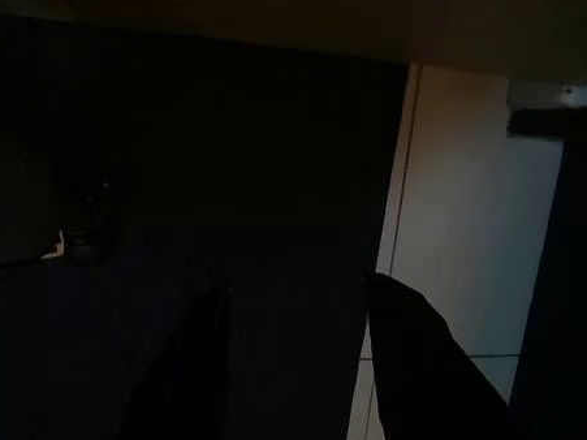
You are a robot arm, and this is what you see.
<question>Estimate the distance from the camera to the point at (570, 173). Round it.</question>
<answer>30 inches</answer>
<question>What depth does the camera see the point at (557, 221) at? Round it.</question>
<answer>31 inches</answer>
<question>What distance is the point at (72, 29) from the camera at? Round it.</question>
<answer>21 inches</answer>
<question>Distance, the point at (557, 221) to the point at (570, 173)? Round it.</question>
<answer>3 inches</answer>
